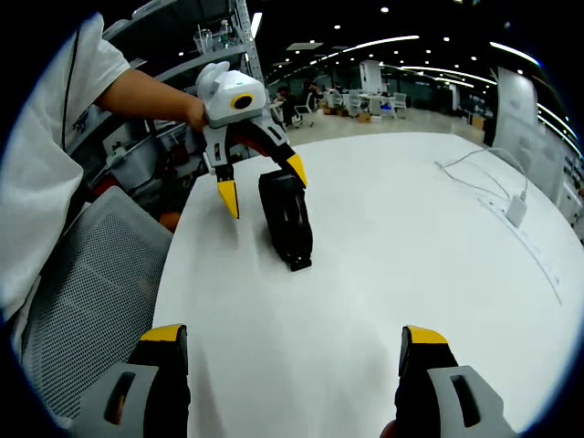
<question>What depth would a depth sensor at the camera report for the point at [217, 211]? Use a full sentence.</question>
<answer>Along the camera's viewing axis, the point at [217, 211] is 33 cm out.</answer>
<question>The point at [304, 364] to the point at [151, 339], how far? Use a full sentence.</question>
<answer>Taking depth into account, the point at [304, 364] and the point at [151, 339] are 12 cm apart.</answer>
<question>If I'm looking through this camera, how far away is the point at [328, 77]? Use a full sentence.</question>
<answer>The camera sees the point at [328, 77] at a depth of 388 cm.</answer>
